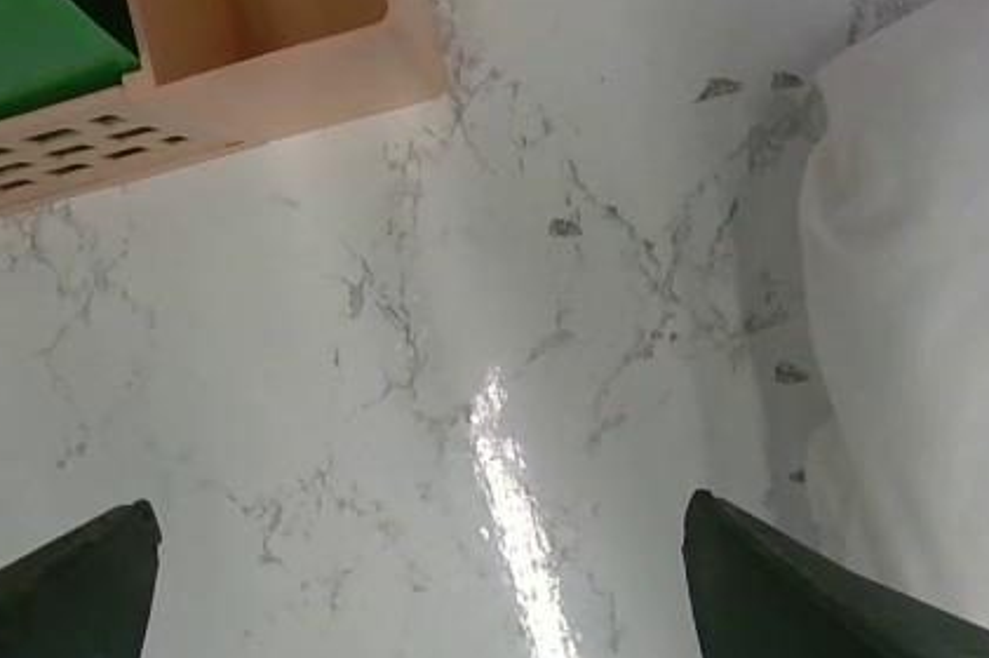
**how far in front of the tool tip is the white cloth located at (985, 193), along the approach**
Around 10.5 centimetres.

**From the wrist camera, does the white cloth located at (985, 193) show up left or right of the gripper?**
Right.

